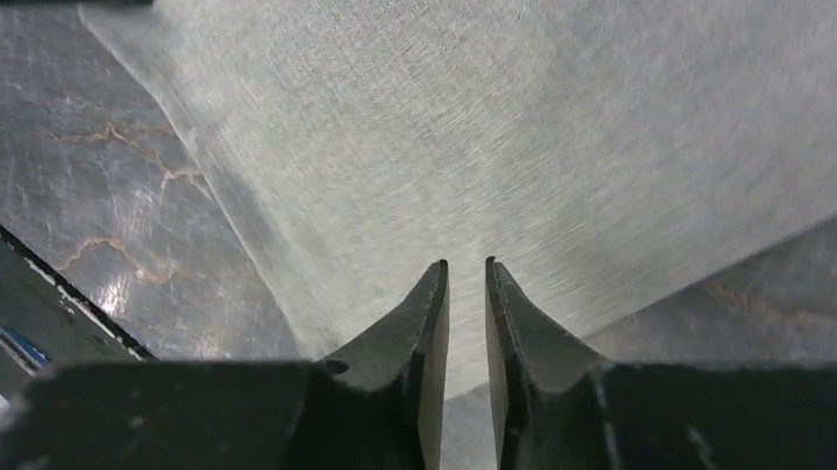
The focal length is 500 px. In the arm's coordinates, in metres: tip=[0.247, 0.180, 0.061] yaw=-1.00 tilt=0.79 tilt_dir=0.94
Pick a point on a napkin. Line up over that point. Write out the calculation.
Napkin: pixel (506, 88)
Going straight down, the gripper lands at: (514, 237)
Offset right in the image ≈ -0.004 m
Offset up in the image ≈ 0.057 m
Image right, in the arm's axes = (cos(yaw), sin(yaw)) = (cos(-1.00), sin(-1.00)) = (0.540, -0.841)
Image up, in the arm's axes = (-sin(yaw), cos(yaw)) = (0.841, 0.540)
Move = offset right · image right + offset up · image up = -0.004 · (0.540, -0.841) + 0.057 · (0.841, 0.540) = (0.046, 0.034) m
Goal = tip + move = (0.247, 0.180) + (0.046, 0.034) = (0.293, 0.214) m
Distance to move = √(0.046² + 0.034²) = 0.057 m
Lined up already (within 0.02 m)? 0.057 ≥ 0.02, so no
